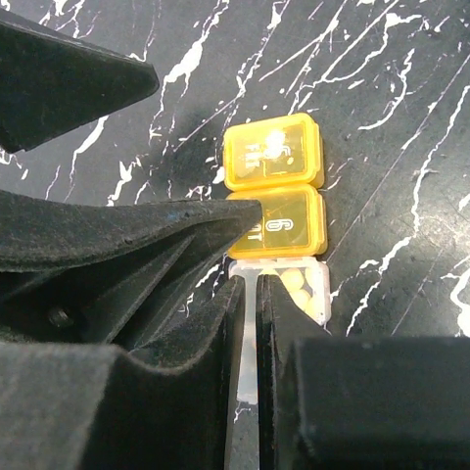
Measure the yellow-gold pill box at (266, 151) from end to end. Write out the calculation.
Actual size ≈ 4.2 cm
Endpoints: (223, 153), (321, 149)
Size in pixels = √((321 - 223)² + (153 - 149)²) = 98 px
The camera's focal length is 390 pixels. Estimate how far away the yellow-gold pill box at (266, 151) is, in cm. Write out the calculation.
Distance from the camera = focal length · actual size / size in pixels = 390 · 4.2 / 98 = 16.7 cm
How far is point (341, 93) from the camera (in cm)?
17.5
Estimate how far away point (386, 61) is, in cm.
16.9
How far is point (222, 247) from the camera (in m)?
0.145
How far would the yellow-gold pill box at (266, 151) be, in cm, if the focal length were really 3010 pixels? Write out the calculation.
Distance from the camera = focal length · actual size / size in pixels = 3010 · 4.2 / 98 = 129.0 cm
